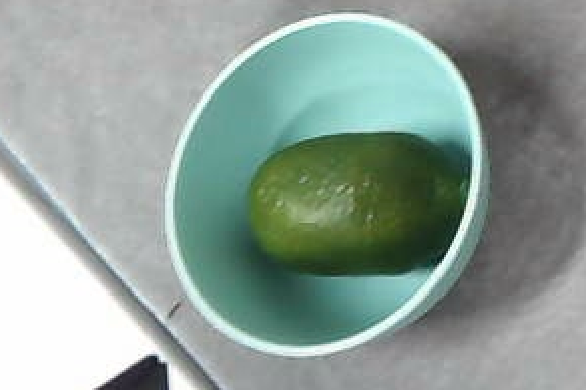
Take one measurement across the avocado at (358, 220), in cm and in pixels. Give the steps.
True size: about 5.0 cm
Endpoints: (355, 132), (361, 275)
Size in the image = sqrt((361 - 355)^2 + (275 - 132)^2) = 143 px
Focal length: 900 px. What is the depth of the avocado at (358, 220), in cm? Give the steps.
Depth = focal length * true size / size in the image = 900 * 5.0 / 143 = 31.5 cm
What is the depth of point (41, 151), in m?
0.434
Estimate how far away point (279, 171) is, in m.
0.321
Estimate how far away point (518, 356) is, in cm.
32.1
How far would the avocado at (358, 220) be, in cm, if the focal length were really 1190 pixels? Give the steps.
Depth = focal length * true size / size in the image = 1190 * 5.0 / 143 = 41.6 cm
